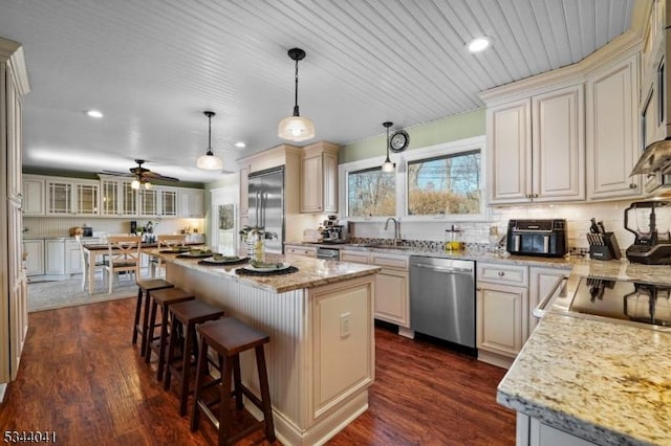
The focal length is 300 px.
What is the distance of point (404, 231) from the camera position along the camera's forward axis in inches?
156

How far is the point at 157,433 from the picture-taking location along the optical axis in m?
1.76

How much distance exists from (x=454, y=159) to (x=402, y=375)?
7.89 ft

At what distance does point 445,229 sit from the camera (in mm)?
3629

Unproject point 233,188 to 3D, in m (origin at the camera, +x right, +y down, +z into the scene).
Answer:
(-2.59, -0.86, 7.70)

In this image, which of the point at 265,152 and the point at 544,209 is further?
the point at 265,152

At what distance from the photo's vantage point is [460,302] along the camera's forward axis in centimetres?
276

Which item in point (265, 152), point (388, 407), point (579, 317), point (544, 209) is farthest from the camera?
point (265, 152)

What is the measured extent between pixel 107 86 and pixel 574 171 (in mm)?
4069

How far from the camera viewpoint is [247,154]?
17.7ft

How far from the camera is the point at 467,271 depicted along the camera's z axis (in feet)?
8.88

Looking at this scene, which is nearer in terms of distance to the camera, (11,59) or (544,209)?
(11,59)

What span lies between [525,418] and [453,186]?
3172 millimetres

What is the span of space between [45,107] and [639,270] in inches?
210

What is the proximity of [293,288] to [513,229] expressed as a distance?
7.41 feet

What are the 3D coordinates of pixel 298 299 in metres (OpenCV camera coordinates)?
(-0.20, 0.42, 1.67)

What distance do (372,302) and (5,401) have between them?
2581mm

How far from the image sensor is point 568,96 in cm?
249

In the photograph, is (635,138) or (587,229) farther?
(587,229)

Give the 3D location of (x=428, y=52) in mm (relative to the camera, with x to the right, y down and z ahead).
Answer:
(690, -1267, 2260)

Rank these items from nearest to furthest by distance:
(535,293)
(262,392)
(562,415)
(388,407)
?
(562,415), (262,392), (388,407), (535,293)

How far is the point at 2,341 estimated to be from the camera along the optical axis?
83.8 inches

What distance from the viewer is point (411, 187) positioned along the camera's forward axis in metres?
3.87
